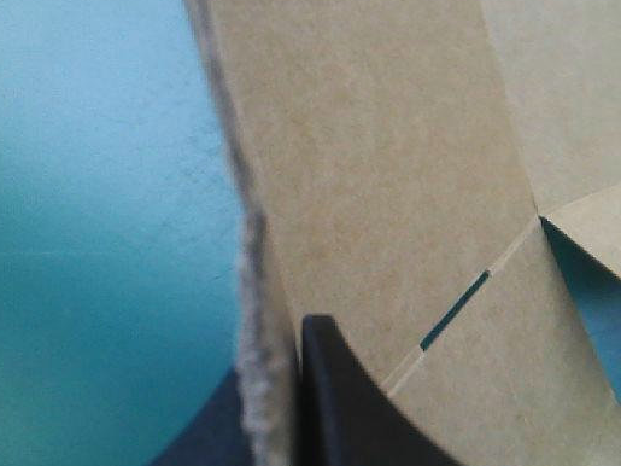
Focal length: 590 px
additional distance the spot at pixel 191,36 beyond the spot at pixel 305,460 ... 25.8 cm
the spot at pixel 69,286 distance from lens ... 35.1 cm
the spot at pixel 188,390 distance from viewpoint ... 33.7 cm
estimated depth of the spot at pixel 47,388 ... 34.5 cm
